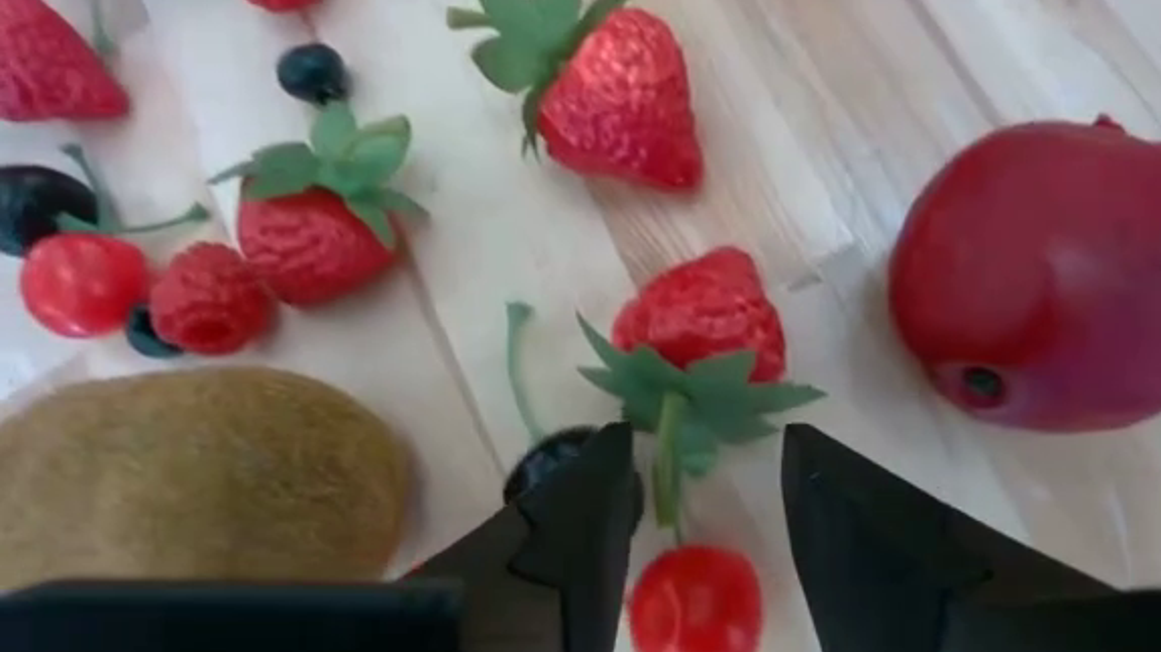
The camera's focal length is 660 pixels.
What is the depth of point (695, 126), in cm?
14.0
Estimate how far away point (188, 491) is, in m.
0.099
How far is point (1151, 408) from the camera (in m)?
0.088
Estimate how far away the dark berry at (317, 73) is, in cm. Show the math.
Physical size ≈ 1.5 cm
Endpoints: (278, 81), (344, 68)
Size in pixels = sqrt((344 - 278)^2 + (81 - 68)^2) = 67 px
Distance = focal length * physical size / size in pixels = 660 * 1.5 / 67 = 14.8 cm
